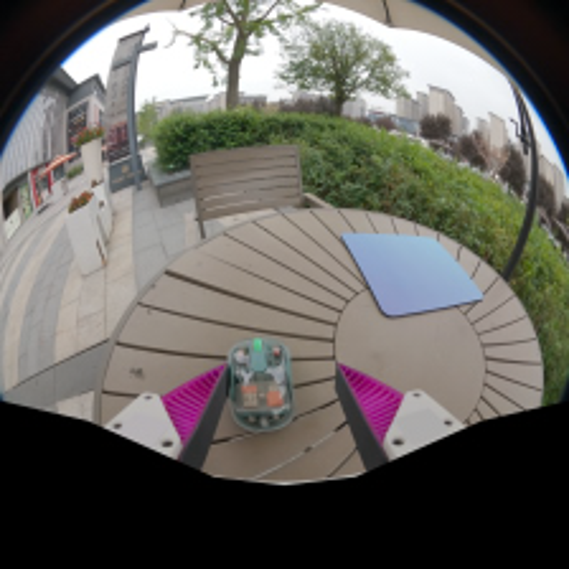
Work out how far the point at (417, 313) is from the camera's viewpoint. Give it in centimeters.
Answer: Close to 27.4 centimeters.
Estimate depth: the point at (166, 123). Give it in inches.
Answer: Roughly 81.2 inches from the viewpoint.
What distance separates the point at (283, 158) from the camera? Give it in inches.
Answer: Estimated at 34.4 inches.
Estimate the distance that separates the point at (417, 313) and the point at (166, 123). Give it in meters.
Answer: Best guess: 3.371 meters.
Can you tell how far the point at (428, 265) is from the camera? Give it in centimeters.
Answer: 35.9 centimeters, roughly.
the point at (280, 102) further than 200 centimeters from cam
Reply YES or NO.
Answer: YES
